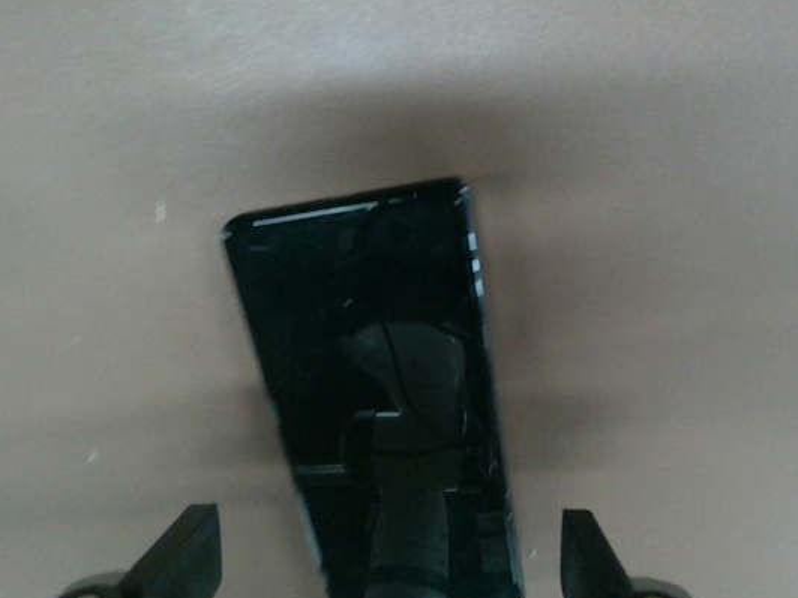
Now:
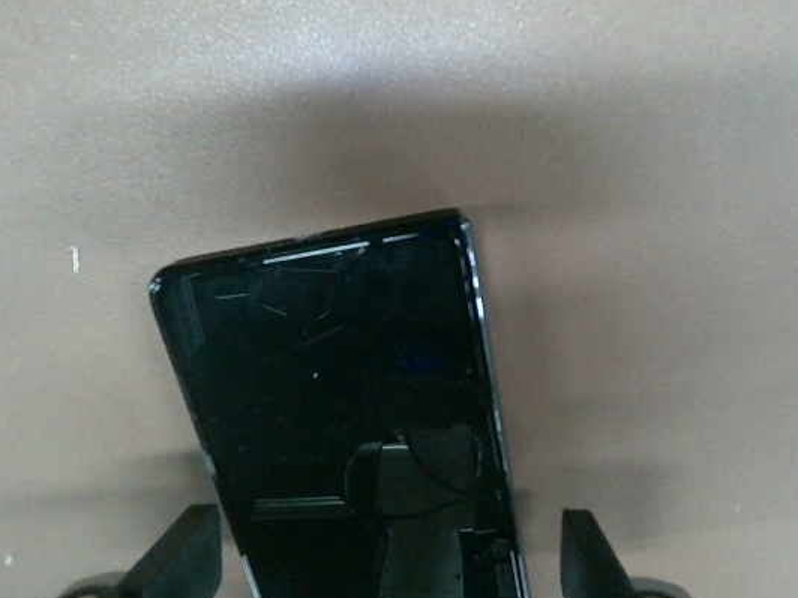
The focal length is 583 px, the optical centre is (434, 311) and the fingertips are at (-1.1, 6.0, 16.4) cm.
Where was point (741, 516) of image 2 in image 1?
[689, 438]
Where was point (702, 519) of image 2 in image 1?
[655, 440]
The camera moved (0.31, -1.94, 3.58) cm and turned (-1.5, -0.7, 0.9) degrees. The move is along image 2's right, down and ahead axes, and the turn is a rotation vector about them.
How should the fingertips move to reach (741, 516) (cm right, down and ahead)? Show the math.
Same point in image 1: (689, 438)
Lens distortion: small
Without the rotation = (689, 438) rotated by (1.5, 0.7, -0.9) degrees = (698, 419)
Parallax in y = 419 - 516 = -97 px
Pixels from centre = 419 - 311 = 108 px
Depth = (focal length · move down - pixels from centre · move ahead) / parallax = (583 · (-1.94) - 108 · 3.58) / (-97) = (-1131.02 - 386.64) / (-97) = -1517.66 / (-97) = 15.6 cm
Right of the camera ≈ 8.3 cm
Down from the camera ≈ 5.6 cm
From the fingertips = (right, down, depth) - fingertips = (8.3, 5.6, 15.6) - (-1.1, 6.0, 16.4) = (9.4, -0.4, -0.8) cm
Between the fingers? no
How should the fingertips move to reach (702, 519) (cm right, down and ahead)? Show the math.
Same point in image 1: (655, 440)
Lens distortion: small
Without the rotation = (655, 440) rotated by (1.5, 0.7, -0.9) degrees = (664, 421)
Parallax in y = 421 - 519 = -98 px
Pixels from centre = 421 - 311 = 110 px
Depth = (focal length · move down - pixels from centre · move ahead) / parallax = (583 · (-1.94) - 110 · 3.58) / (-98) = (-1131.02 - 393.8) / (-98) = -1524.82 / (-98) = 15.6 cm
Right of the camera = (x - centre x) · depth / focal length = (702 - 434) · 15.6 / 583 = 7.2 cm
Down from the camera = (y - centre y) · depth / focal length = (519 - 311) · 15.6 / 583 = 5.6 cm
From the fingertips = (right, down, depth) - fingertips = (7.2, 5.6, 15.6) - (-1.1, 6.0, 16.4) = (8.3, -0.4, -0.8) cm
Between the fingers? no
